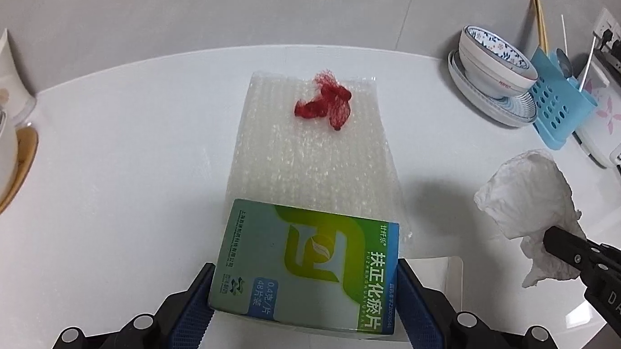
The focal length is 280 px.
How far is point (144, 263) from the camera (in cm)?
22.8
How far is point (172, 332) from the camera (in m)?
0.07
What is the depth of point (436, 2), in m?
0.33
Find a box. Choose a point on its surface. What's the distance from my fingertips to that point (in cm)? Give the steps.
Where the fingertips would meet: at (302, 271), depth: about 13.1 cm
Box: at (289, 265), depth: about 10.4 cm
Ahead = object depth - fingertip depth = 10.4 - 13.1 = -2.7 cm
Right of the fingertips: about -0.5 cm
Down from the fingertips: about -0.9 cm
Distance = sqrt(ahead^2 + right^2 + down^2) = sqrt((-2.7)^2 + (-0.5)^2 + (-0.9)^2) = 2.9 cm
